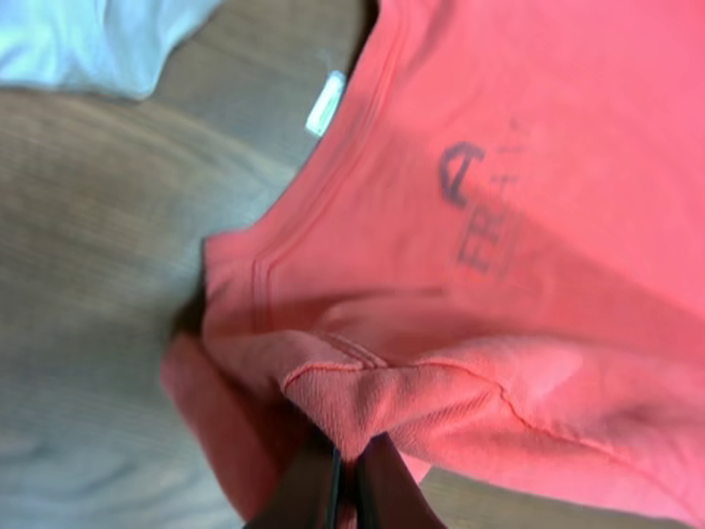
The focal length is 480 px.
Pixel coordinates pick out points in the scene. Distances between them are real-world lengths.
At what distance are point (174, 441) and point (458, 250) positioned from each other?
18.2cm

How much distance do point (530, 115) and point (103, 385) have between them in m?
0.281

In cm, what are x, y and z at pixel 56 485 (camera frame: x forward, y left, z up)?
(21.2, 13.4, -10.0)

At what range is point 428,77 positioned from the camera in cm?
26.6

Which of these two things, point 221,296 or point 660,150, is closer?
point 221,296

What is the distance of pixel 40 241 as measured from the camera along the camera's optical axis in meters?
0.208

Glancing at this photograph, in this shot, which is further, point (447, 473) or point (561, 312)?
point (561, 312)

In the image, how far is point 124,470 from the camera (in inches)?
8.73

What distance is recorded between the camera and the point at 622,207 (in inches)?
12.75

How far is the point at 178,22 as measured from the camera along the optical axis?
0.681ft

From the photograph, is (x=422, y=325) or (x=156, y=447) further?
(x=422, y=325)

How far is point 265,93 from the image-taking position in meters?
0.240

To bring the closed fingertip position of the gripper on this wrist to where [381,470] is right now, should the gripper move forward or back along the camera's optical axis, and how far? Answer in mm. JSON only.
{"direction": "back", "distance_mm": 27}

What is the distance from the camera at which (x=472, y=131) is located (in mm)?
280

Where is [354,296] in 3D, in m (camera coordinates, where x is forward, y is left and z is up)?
(0.257, -0.001, -0.017)

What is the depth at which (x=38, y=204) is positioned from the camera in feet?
0.680

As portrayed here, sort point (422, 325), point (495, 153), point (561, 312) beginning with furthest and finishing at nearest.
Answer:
1. point (561, 312)
2. point (495, 153)
3. point (422, 325)

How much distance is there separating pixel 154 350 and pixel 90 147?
9.8cm

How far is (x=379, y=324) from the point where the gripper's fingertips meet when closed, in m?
0.161

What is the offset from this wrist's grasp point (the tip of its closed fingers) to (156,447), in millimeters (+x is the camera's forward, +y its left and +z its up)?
(131, 92, -54)

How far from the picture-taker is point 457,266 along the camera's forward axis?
27.9cm

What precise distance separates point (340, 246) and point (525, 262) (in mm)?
122

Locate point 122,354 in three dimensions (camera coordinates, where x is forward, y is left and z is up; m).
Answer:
(0.220, 0.107, -0.042)

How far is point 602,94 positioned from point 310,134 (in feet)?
0.667

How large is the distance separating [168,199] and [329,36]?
120 millimetres

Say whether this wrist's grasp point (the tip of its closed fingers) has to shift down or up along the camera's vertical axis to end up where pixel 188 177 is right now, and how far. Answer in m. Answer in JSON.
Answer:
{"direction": "up", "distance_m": 0.076}

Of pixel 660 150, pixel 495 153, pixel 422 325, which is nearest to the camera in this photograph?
pixel 422 325
